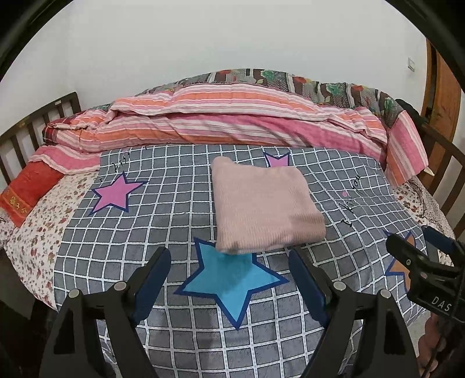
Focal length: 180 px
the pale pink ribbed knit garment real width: 18.8 cm
